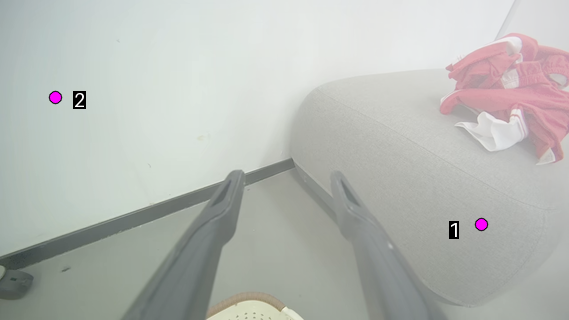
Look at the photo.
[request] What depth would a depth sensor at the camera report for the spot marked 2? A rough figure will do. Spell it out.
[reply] Thirty-three centimetres
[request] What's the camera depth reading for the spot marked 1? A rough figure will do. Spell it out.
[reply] Thirty-one centimetres
